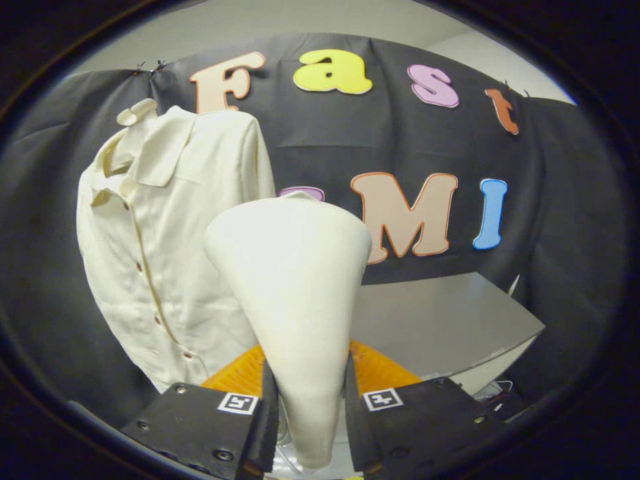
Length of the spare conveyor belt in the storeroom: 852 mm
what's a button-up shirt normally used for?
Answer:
Wearing on the upper body
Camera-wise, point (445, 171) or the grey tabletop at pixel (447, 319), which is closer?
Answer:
The grey tabletop at pixel (447, 319).
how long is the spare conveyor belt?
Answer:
852 mm
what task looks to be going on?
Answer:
Handling a garment and a white form
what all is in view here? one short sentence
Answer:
A cream button-up shirt, a white tapered form held in a gripper, a grey panel-like surface, and colorful letters on a black cloth backdrop.
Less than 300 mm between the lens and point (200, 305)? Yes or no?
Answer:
Yes.
